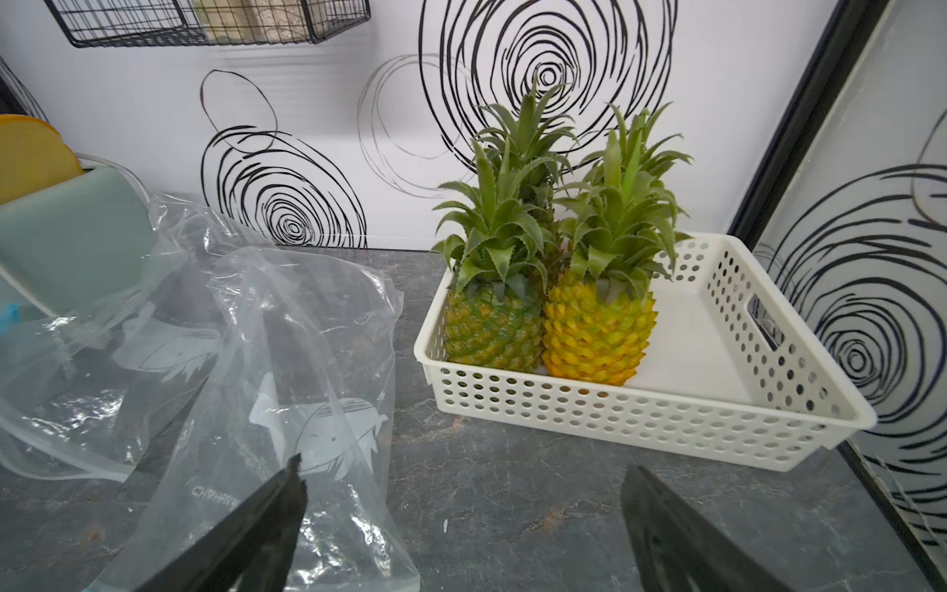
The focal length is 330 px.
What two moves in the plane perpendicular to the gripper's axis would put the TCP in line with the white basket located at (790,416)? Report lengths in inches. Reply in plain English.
The in-plane displacement from the gripper axis to the white basket located at (790,416) amounts to 9.0 inches right and 3.4 inches down.
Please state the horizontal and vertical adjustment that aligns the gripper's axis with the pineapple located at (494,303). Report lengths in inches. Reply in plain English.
The sideways and vertical offset from the gripper's axis to the pineapple located at (494,303) is 0.9 inches right and 1.5 inches down.
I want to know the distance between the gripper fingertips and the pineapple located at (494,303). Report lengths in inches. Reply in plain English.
Measured at the fingertips, my distance to the pineapple located at (494,303) is 7.1 inches.
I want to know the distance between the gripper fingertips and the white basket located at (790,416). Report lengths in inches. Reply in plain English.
Measured at the fingertips, my distance to the white basket located at (790,416) is 10.5 inches.
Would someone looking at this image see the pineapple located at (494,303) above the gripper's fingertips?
Yes.
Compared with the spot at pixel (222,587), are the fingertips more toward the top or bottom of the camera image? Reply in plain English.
The fingertips are closer to the top edge than the spot at pixel (222,587).
